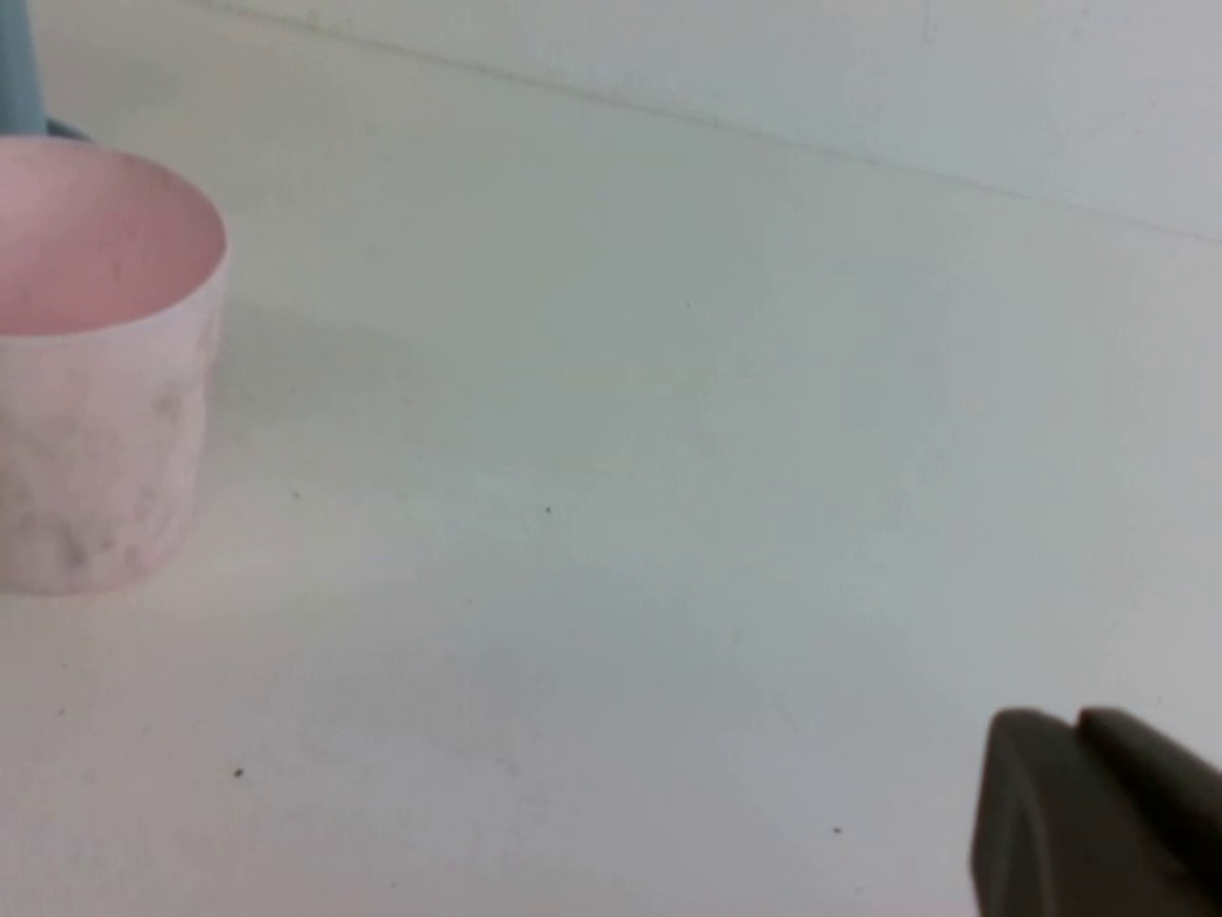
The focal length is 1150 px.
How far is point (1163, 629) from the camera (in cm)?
37.3
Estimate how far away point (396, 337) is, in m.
0.391
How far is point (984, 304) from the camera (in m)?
0.498
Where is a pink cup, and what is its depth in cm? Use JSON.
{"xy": [98, 381], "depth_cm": 23.3}
